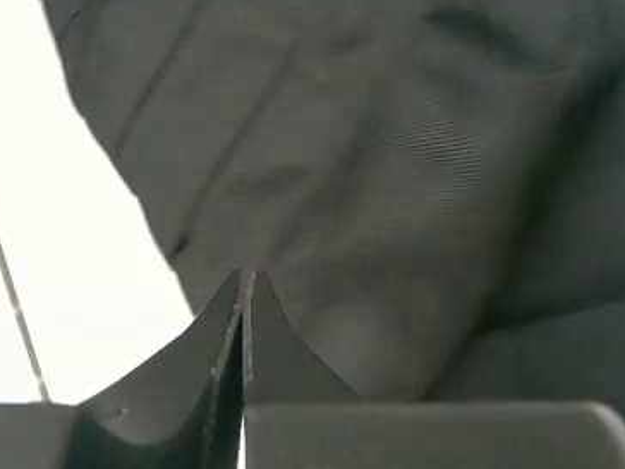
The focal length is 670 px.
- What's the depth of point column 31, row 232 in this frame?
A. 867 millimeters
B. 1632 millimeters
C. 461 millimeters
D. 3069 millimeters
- C.
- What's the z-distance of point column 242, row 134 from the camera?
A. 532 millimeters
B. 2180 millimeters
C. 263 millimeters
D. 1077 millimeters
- C.
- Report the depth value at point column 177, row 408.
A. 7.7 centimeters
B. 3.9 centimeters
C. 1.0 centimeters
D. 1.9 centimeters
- A.
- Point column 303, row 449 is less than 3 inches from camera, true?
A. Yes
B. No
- A.
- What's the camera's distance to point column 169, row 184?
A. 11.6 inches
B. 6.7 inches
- A.
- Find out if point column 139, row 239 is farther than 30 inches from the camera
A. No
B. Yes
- A.
